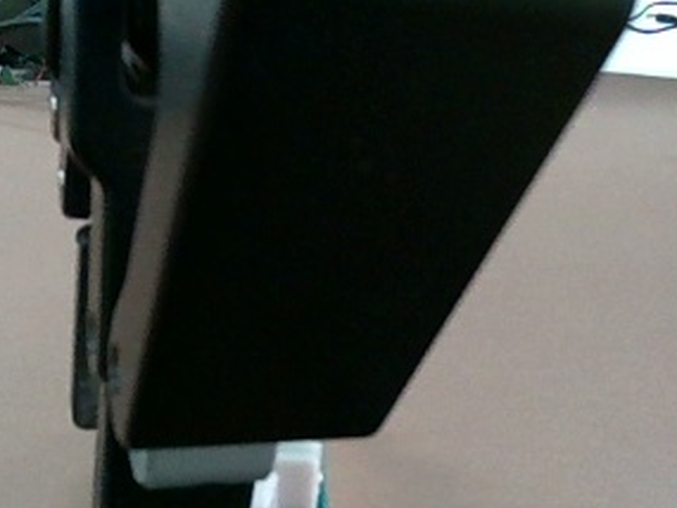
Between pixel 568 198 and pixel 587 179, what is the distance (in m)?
0.031

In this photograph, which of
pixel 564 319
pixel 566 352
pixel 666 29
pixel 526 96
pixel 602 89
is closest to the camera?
pixel 526 96

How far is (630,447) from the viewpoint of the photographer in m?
0.239

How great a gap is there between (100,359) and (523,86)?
6.5 cm

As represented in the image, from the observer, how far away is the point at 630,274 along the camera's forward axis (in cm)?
34.1

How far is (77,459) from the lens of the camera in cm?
23.0

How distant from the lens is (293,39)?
7.9cm

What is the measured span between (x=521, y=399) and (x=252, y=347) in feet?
0.561

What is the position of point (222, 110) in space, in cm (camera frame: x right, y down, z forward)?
(-1.0, -1.3, 8.3)

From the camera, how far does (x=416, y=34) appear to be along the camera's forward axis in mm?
82

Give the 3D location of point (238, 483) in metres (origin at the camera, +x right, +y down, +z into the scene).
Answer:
(-0.014, 0.033, 0.128)

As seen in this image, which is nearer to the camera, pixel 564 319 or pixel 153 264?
pixel 153 264

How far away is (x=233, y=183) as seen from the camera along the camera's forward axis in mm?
88

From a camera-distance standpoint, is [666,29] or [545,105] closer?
[545,105]

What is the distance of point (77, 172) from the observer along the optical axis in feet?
0.536

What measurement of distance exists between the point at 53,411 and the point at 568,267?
195mm

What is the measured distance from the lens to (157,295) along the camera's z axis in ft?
0.316

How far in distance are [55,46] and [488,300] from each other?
0.212 m

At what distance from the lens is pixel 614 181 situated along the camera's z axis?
1.447 ft

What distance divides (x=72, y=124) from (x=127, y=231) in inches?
0.57

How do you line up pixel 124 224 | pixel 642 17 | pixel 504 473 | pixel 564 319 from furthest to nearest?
pixel 642 17 > pixel 564 319 > pixel 504 473 > pixel 124 224

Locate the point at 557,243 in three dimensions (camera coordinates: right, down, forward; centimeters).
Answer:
(8.6, -0.4, 36.8)

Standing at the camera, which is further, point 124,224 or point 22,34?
point 22,34
